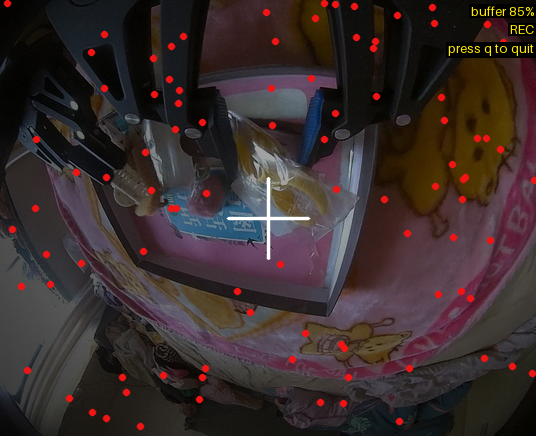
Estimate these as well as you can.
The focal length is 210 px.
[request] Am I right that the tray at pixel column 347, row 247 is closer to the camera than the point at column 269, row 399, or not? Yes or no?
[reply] Yes.
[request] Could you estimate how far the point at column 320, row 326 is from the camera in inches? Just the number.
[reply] 11.5
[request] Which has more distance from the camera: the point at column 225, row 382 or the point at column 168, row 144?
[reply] point at column 225, row 382
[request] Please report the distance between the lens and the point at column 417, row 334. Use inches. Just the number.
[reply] 9.9
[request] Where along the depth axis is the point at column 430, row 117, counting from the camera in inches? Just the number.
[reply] 3.9
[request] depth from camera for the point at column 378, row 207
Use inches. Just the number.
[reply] 6.2
